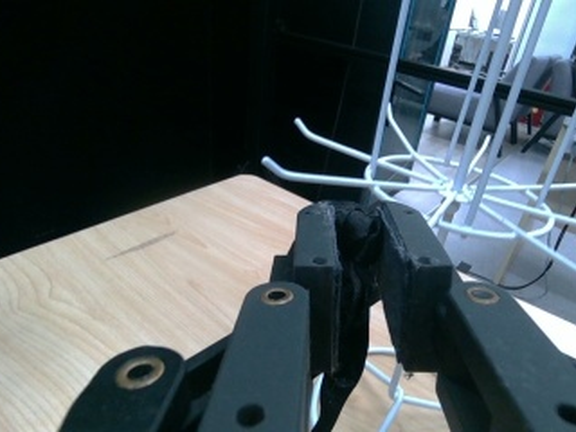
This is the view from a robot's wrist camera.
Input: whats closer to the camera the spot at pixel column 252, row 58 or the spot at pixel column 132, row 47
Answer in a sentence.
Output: Between the spot at pixel column 252, row 58 and the spot at pixel column 132, row 47, the one that comes first in depth is the spot at pixel column 132, row 47.
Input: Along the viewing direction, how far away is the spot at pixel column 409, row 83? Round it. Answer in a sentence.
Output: From the lens, the spot at pixel column 409, row 83 is about 59 inches away.
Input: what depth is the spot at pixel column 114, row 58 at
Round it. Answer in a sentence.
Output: The depth of the spot at pixel column 114, row 58 is 43 inches.
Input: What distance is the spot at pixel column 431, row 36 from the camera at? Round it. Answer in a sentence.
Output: Relative to the camera, the spot at pixel column 431, row 36 sits at a depth of 69 inches.
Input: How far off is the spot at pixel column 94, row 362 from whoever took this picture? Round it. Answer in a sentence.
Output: The photo places the spot at pixel column 94, row 362 at a depth of 13 inches.
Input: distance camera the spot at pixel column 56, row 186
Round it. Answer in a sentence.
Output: The distance from the camera to the spot at pixel column 56, row 186 comes out to 44 inches.
